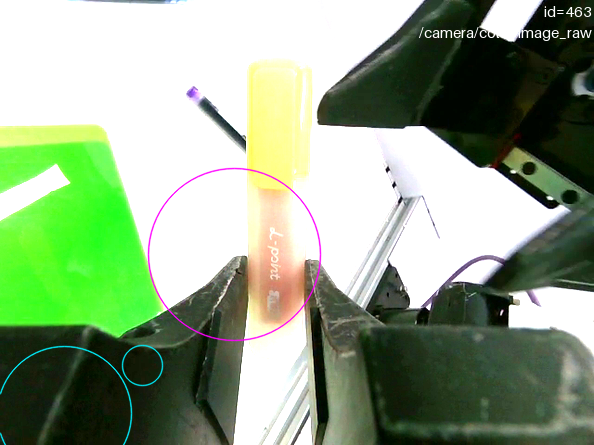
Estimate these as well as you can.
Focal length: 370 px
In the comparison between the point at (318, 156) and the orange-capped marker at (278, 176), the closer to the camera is the orange-capped marker at (278, 176).
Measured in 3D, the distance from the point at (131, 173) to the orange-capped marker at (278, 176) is 6.3 inches.
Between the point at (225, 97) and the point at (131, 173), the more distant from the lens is the point at (225, 97).
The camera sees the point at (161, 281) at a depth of 10.0 inches.
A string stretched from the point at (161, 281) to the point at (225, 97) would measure 6.9 inches.
